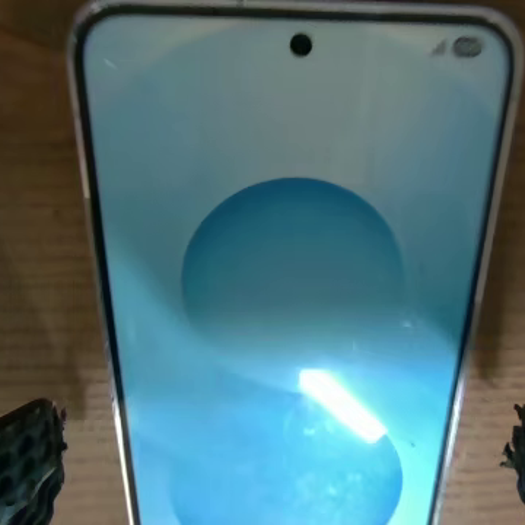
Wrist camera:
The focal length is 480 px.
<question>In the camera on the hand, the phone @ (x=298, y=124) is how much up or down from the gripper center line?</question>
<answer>up 59 millimetres</answer>
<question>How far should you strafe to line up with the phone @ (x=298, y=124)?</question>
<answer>right 3 millimetres</answer>
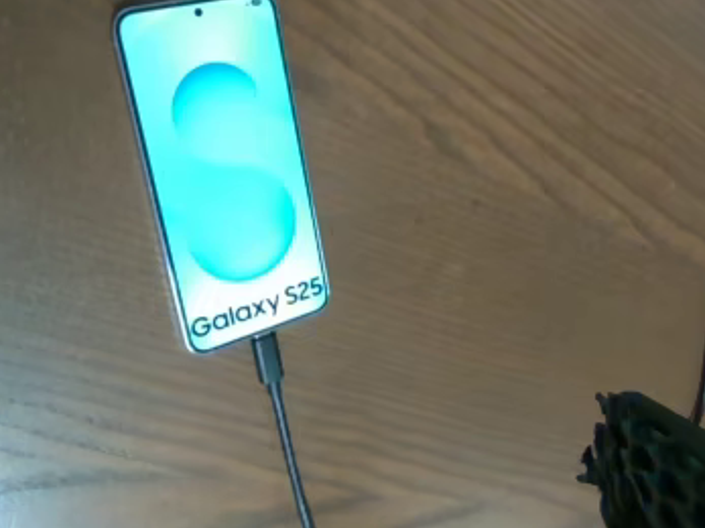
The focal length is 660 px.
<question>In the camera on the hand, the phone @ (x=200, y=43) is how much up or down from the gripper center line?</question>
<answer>up 9 millimetres</answer>
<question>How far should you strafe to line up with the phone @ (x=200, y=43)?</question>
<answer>left 37 millimetres</answer>
